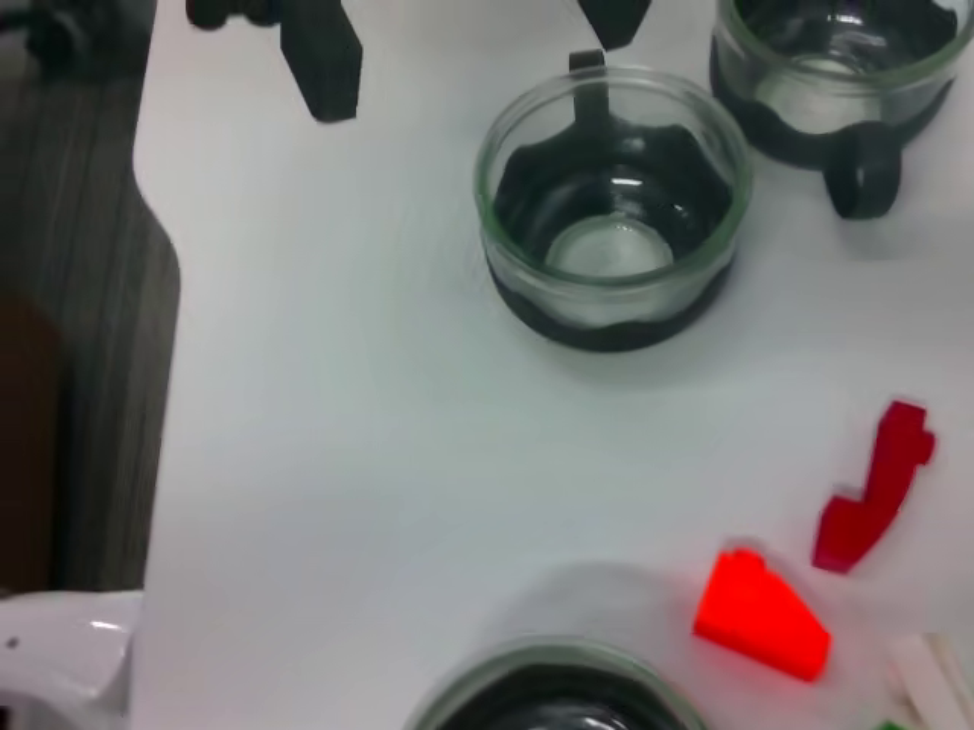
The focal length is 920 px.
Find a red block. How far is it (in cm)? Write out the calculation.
Position in the image: (752, 615)
Endpoints: (752, 657), (784, 581)
Size in the image = √((784 − 752)² + (657 − 581)²) = 82 px
True size ≈ 2.1 cm
Distance = focal length × true size / size in the image = 920 × 2.1 / 82 = 23.6 cm
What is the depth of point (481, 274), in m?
0.304
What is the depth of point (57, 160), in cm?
126.5
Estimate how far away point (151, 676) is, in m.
0.260
